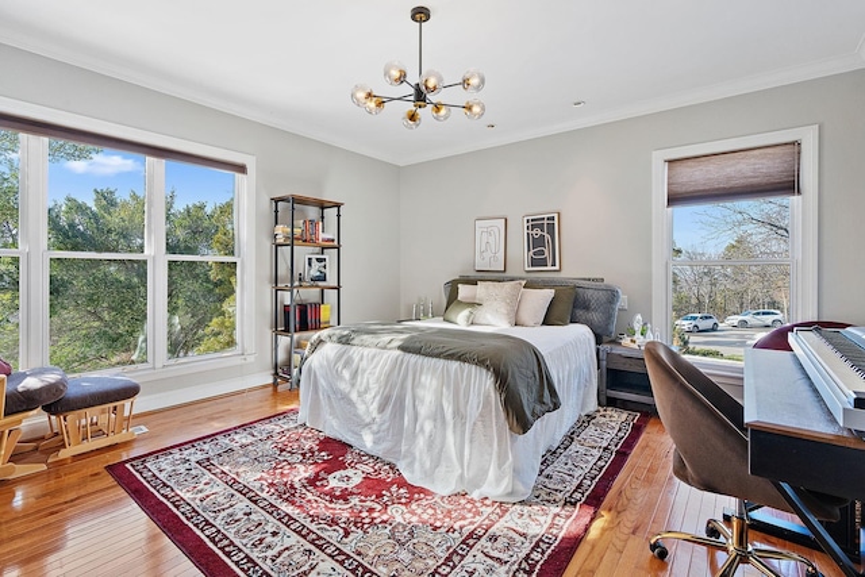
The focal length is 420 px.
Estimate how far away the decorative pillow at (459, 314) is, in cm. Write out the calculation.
Endpoints: (444, 313), (472, 323)
True size ~ 28.1 cm
Size in pixels = sqrt((472 - 444)**2 + (323 - 313)**2) = 30 px
Depth = focal length * true size / size in pixels = 420 * 28.1 / 30 = 393.4 cm
